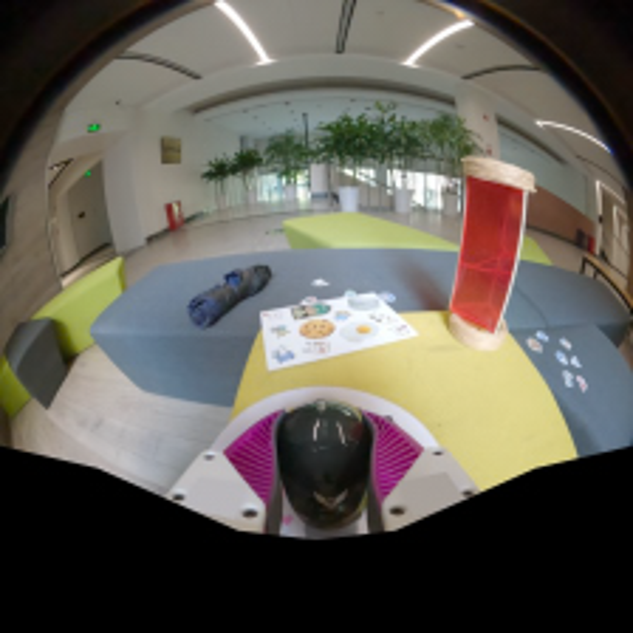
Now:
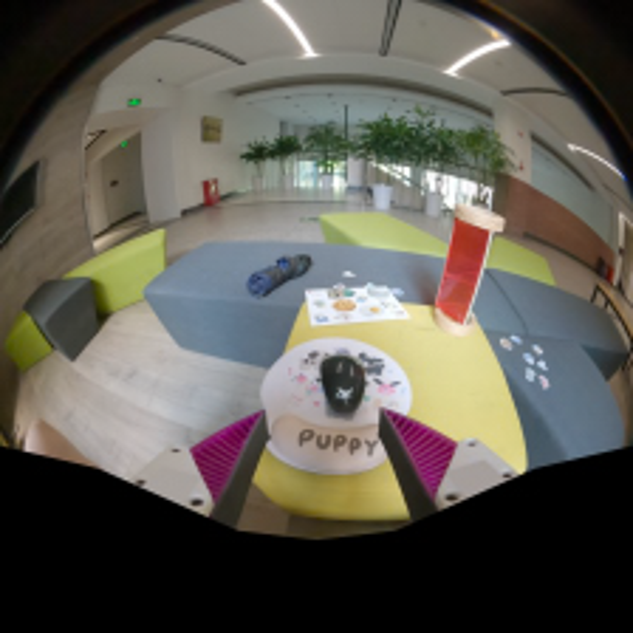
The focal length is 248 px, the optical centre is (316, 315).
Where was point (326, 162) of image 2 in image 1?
[288, 172]
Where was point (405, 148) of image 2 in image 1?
[368, 145]
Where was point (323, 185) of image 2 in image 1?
[287, 196]
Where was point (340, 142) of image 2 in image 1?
[301, 150]
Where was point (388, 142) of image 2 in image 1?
[350, 142]
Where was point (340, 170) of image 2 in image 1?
[303, 180]
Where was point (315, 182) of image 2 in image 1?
[279, 194]
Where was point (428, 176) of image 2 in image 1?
[393, 174]
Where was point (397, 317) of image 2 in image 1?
[398, 337]
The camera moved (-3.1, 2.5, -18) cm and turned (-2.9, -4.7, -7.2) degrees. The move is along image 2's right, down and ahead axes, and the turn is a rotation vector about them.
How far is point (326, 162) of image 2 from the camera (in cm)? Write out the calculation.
Match in image 1: (288, 172)
Lens distortion: too large to triangulate
Depth by eye ≈ 521.4 cm
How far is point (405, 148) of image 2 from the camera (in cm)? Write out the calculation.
Match in image 1: (368, 145)
Lens distortion: too large to triangulate
Depth by eye ≈ 295.5 cm
